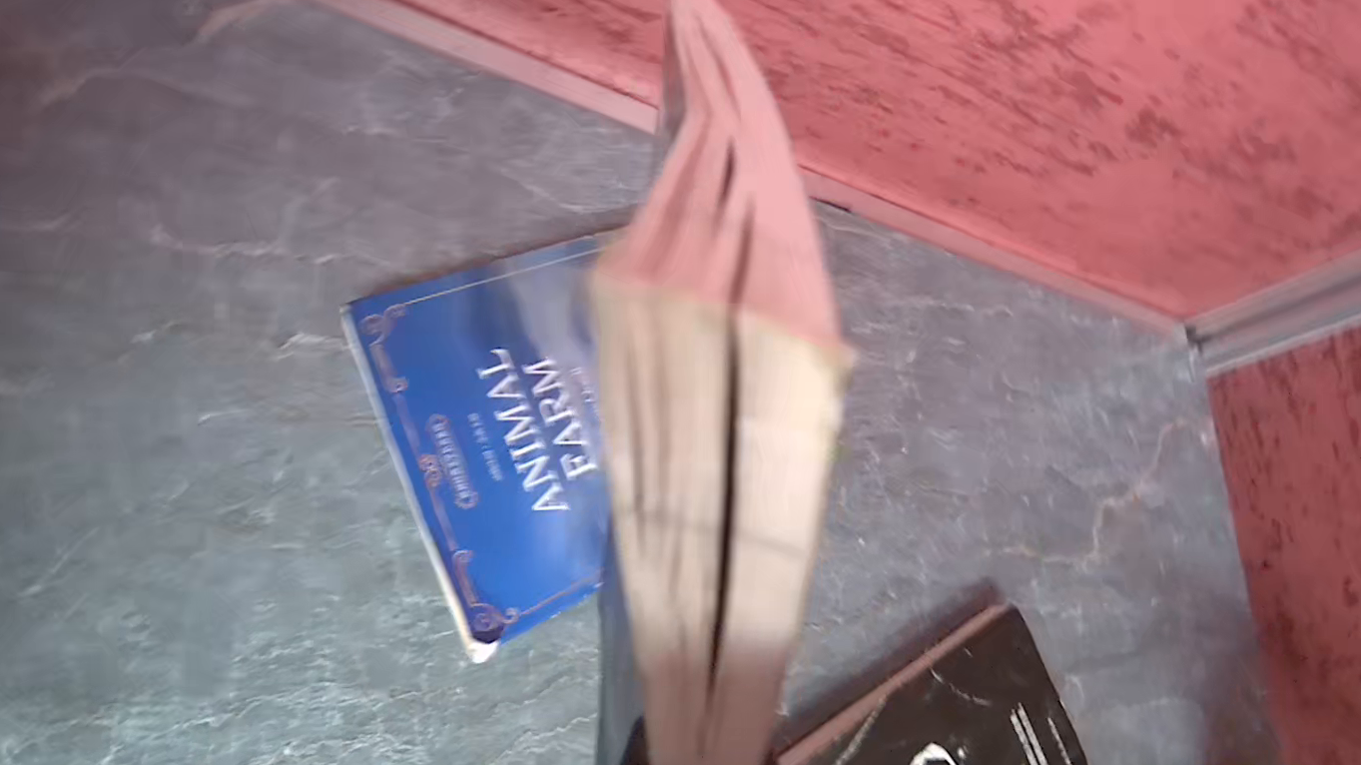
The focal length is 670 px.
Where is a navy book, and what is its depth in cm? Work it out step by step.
Location: (476, 343)
Edges: (471, 270), (565, 610)
Apparent size = √((565 - 471)² + (610 - 270)²) = 353 px
Actual size ≈ 14.7 cm
Depth = focal length × actual size / apparent size = 670 × 14.7 / 353 = 27.9 cm
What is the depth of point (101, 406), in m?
0.251
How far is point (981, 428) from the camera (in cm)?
42.0
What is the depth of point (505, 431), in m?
0.296
